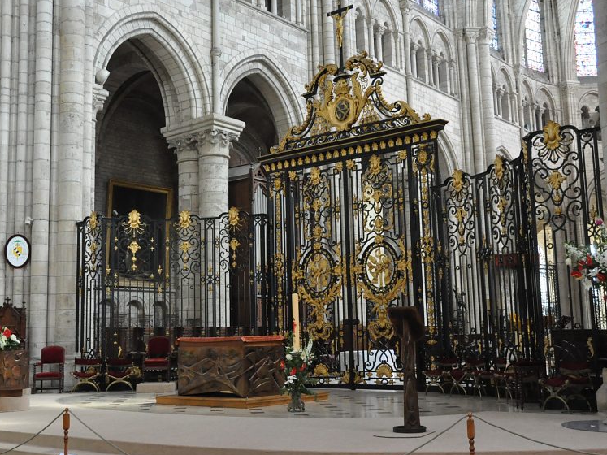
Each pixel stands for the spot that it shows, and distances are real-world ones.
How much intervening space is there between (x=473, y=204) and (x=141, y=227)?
6.14m

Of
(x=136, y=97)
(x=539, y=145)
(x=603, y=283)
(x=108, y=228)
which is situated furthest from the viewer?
(x=136, y=97)

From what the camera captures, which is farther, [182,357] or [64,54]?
[64,54]

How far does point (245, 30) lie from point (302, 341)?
32.8 feet

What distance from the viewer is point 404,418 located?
733 centimetres

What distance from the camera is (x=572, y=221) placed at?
8.72 m

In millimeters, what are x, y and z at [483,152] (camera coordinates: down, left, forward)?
(-2769, -6615, 28508)

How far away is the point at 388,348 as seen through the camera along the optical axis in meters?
11.3

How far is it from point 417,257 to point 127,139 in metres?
15.4

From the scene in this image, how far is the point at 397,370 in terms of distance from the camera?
1107 centimetres

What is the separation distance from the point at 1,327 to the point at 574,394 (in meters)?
8.50

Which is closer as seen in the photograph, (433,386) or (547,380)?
(547,380)

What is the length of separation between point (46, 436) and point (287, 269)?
217 inches

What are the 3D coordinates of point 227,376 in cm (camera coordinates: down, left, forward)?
(190, 97, 985)

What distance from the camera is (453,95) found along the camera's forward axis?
2853 cm

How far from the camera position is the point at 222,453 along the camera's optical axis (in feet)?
21.1

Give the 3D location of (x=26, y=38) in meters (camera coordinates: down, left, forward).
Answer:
(-3.44, 5.05, 14.09)

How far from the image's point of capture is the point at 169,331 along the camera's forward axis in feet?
44.9

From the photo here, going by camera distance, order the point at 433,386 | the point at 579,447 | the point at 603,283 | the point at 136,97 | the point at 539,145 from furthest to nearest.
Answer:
the point at 136,97
the point at 433,386
the point at 539,145
the point at 603,283
the point at 579,447

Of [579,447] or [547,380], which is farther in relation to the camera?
[547,380]

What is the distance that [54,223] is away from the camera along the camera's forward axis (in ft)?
45.3

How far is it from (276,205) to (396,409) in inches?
182

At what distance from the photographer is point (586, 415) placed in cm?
827
